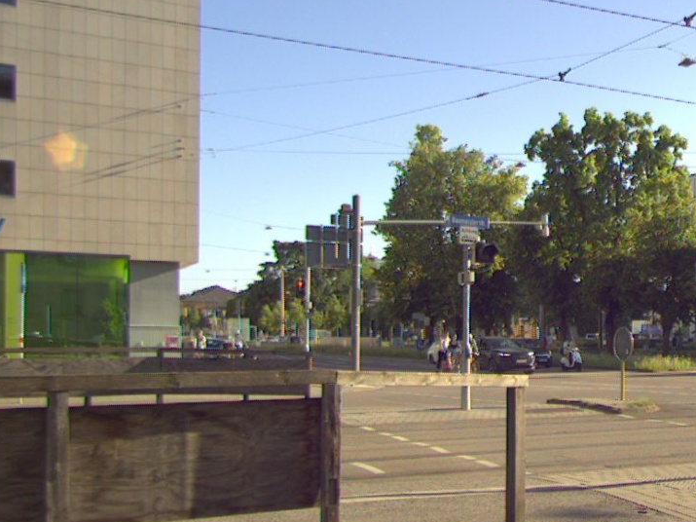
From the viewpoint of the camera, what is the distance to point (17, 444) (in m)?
5.31

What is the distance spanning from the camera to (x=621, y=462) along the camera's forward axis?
955 centimetres

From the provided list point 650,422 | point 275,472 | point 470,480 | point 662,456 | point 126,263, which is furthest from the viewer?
point 126,263

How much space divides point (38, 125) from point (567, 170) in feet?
117

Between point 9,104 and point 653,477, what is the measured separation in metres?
34.3

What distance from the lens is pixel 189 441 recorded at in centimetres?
561

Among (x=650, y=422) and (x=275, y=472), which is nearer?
(x=275, y=472)

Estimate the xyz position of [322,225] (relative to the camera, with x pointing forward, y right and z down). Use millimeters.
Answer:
(34546, -713, -1166)

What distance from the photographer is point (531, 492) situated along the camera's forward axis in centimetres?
780

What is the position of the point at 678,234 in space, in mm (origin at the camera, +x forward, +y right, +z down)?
(53771, 19192, -1636)

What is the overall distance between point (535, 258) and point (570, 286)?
330 cm

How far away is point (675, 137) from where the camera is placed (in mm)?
63216

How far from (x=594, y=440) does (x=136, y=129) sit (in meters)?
30.8

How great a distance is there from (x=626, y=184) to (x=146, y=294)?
35.5 m

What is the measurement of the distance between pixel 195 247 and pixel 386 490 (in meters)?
33.1

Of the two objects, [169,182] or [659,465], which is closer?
[659,465]

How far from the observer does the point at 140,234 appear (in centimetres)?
3953

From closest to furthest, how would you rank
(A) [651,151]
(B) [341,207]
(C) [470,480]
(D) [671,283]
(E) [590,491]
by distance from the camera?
(E) [590,491] → (C) [470,480] → (B) [341,207] → (D) [671,283] → (A) [651,151]

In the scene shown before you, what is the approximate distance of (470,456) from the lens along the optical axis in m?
10.5

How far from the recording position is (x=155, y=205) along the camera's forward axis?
39743mm

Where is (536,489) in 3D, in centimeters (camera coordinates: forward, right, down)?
(792, 159, 186)

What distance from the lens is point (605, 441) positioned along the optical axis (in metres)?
11.7

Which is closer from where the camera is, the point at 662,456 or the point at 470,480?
the point at 470,480
